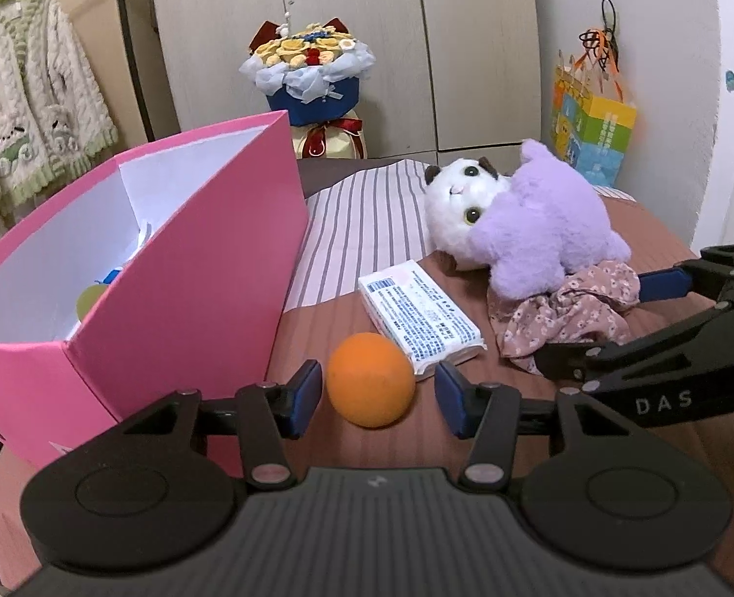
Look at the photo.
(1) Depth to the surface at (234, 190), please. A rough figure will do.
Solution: 7 inches
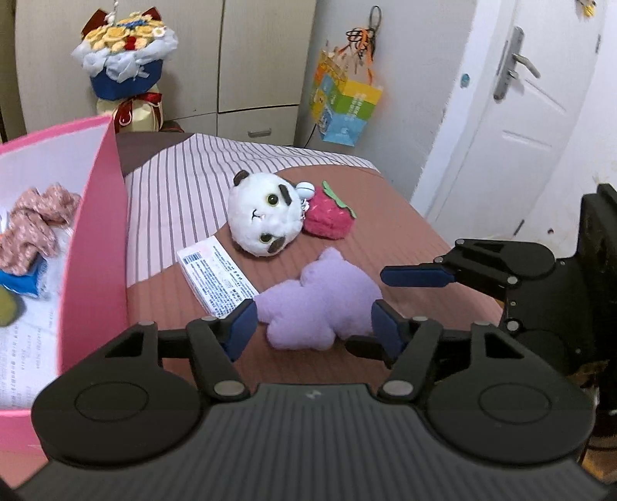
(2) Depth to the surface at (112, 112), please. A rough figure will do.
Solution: 21 inches
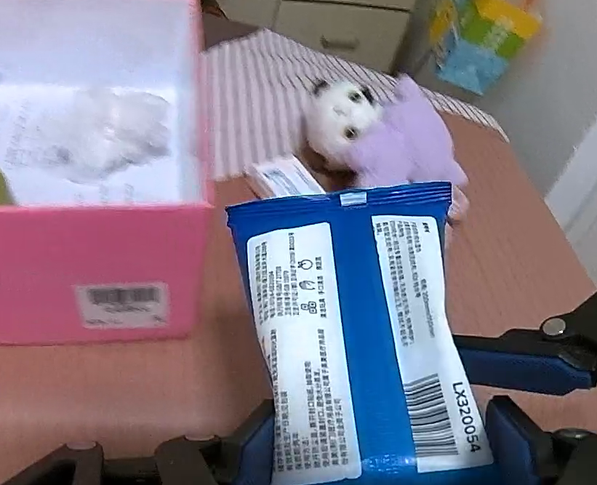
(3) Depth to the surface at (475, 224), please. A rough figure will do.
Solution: 18 inches
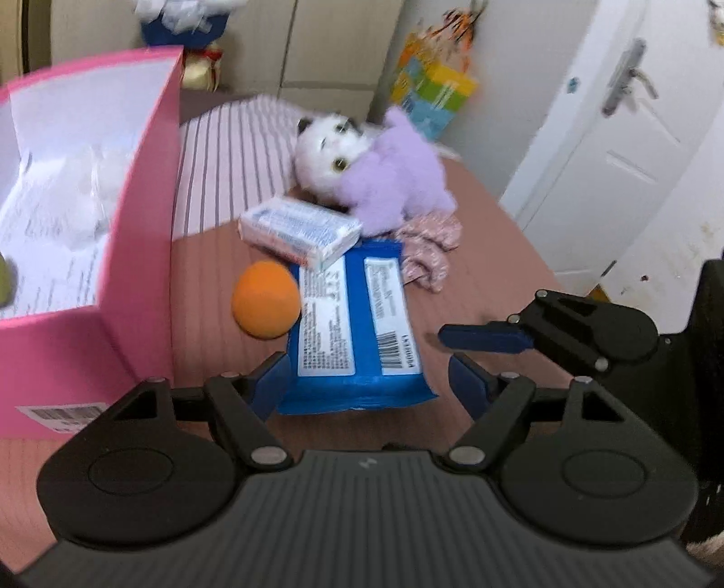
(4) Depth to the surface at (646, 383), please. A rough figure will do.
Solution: 5 inches
